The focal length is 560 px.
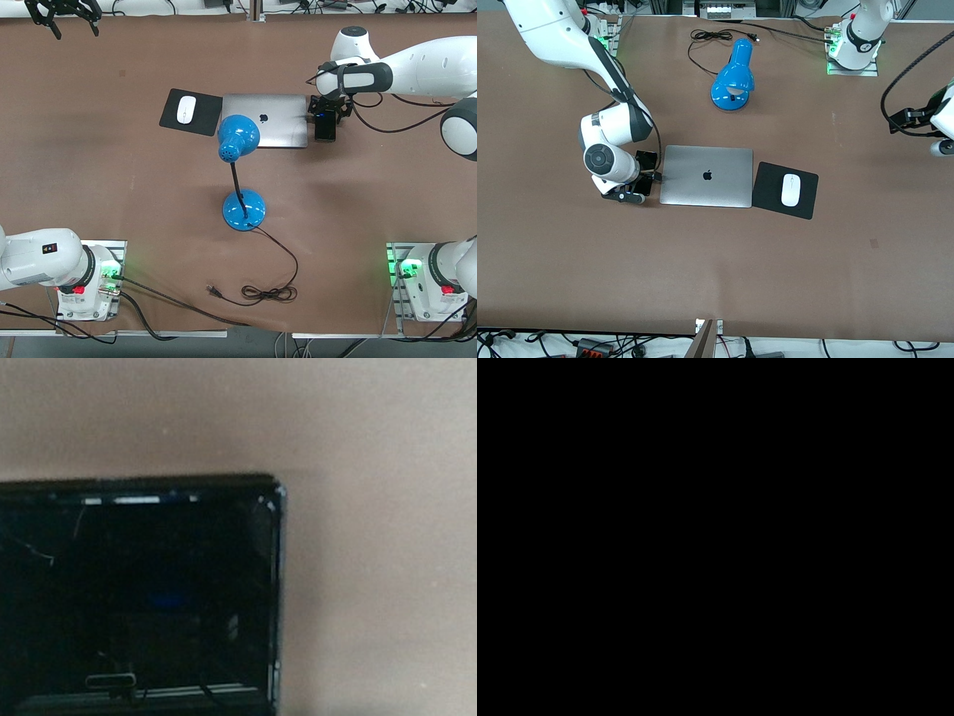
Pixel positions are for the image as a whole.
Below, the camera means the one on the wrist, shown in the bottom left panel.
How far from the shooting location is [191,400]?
0.119 meters

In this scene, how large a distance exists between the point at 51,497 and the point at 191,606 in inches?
1.40

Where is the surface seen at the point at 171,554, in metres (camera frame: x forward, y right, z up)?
(0.111, -0.013, -0.004)

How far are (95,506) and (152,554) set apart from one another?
0.049ft

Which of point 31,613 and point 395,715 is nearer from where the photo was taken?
point 31,613

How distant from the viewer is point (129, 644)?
4.58 inches

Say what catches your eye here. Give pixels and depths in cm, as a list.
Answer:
- black phone [120, 662]: 11.7 cm

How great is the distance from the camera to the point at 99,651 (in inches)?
4.57

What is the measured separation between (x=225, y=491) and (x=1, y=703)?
6.7cm

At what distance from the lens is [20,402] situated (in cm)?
11.5

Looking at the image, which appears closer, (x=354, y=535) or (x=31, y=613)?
(x=31, y=613)

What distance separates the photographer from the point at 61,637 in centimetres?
11.4

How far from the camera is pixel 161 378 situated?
0.117 meters

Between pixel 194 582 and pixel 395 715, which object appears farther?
pixel 395 715

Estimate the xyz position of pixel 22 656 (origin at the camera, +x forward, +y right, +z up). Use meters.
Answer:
(0.114, -0.046, -0.025)

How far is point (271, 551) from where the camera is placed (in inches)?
4.47

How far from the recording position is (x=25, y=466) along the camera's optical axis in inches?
4.72

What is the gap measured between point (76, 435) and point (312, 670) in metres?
0.082
